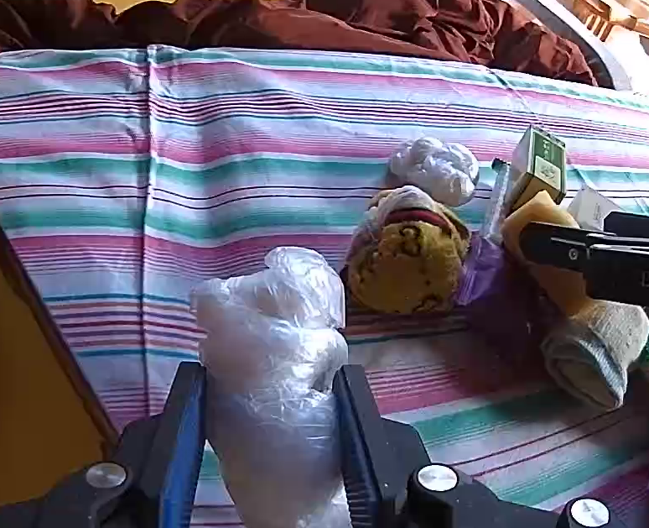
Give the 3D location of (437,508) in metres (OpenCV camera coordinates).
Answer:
(0.019, 0.039, 0.074)

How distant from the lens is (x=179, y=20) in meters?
0.39

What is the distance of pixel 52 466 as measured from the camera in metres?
0.18

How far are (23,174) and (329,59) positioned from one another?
27.5 centimetres

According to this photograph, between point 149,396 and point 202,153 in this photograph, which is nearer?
point 149,396

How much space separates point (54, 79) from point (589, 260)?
36.7 cm

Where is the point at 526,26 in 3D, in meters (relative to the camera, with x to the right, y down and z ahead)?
(0.320, -0.356, 0.688)

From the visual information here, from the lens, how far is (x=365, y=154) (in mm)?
350

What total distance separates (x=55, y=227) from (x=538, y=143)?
12.08 inches

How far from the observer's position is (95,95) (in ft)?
1.07

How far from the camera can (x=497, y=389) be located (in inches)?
9.91

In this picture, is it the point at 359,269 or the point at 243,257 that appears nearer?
the point at 359,269

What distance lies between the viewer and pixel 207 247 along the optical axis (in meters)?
0.28

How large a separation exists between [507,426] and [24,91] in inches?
14.92

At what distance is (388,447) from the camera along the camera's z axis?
91mm

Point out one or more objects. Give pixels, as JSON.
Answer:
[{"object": "crumpled clear plastic bag", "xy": [275, 393]}]

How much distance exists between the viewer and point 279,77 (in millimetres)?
386

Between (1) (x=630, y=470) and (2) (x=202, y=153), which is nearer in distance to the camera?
(1) (x=630, y=470)
